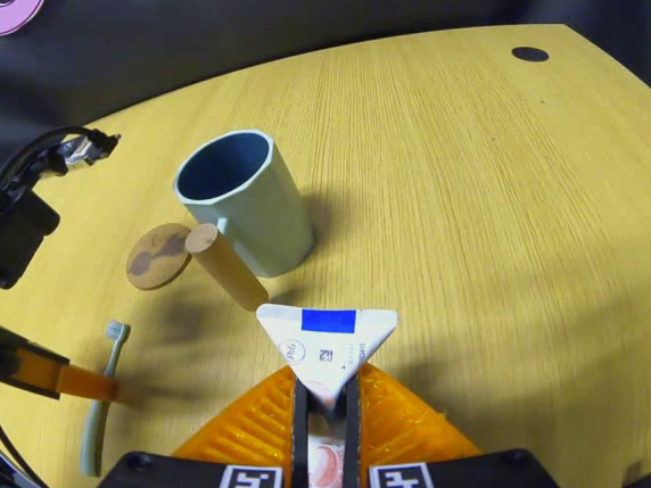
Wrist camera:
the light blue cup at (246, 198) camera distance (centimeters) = 22
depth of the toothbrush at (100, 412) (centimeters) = 24
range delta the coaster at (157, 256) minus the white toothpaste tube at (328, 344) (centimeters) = 20
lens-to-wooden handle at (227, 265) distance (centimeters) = 20
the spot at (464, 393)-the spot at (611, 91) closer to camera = spot at (464, 393)
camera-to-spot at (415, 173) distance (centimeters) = 30
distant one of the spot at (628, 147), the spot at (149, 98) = spot at (149, 98)
